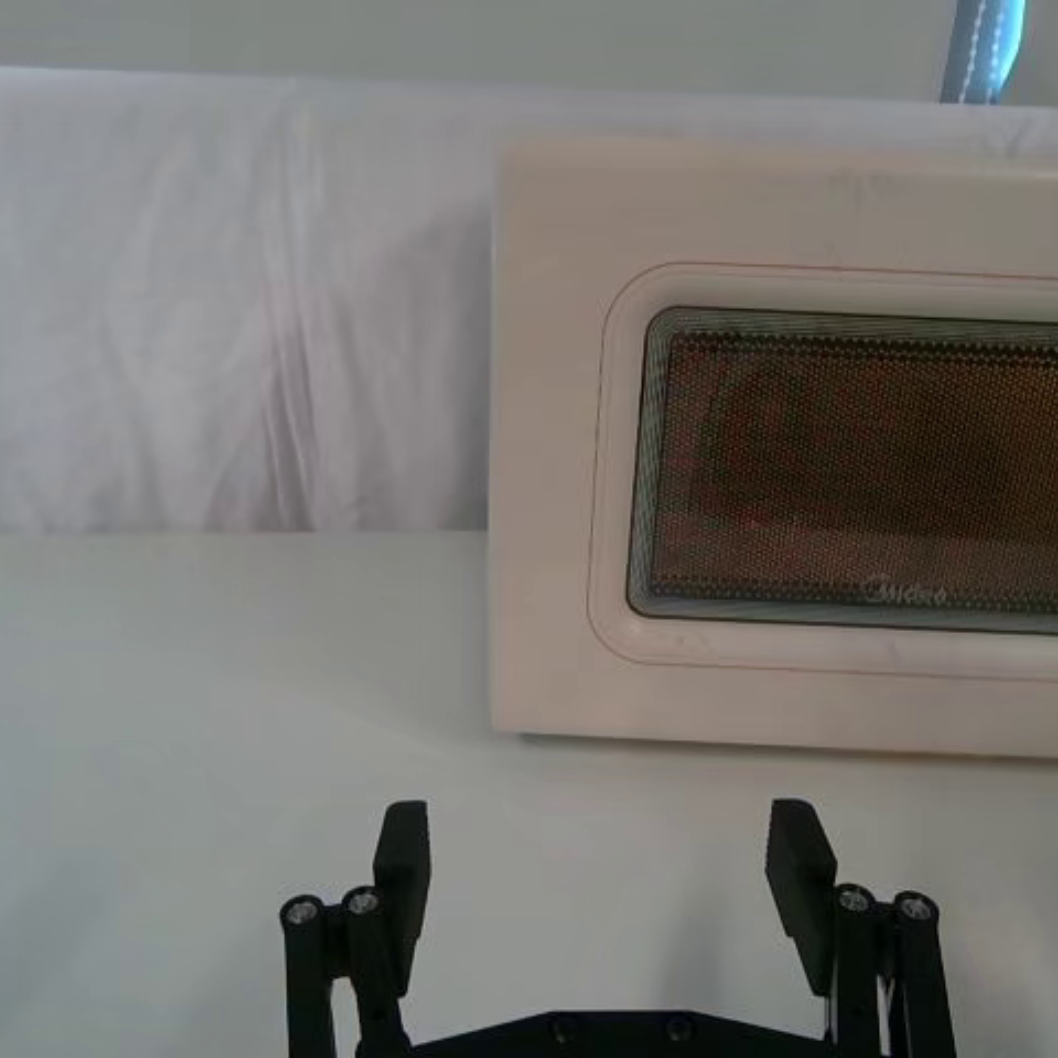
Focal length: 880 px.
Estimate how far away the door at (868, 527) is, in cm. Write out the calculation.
True span ≈ 24.0 cm
Edges: (860, 749), (883, 163)
Span in pixels = √((883 - 860)² + (749 - 163)²) = 586 px
Depth = focal length · true span / span in pixels = 880 · 24.0 / 586 = 36.0 cm
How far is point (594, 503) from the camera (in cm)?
34.0
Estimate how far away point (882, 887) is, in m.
0.326
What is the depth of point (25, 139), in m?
0.572
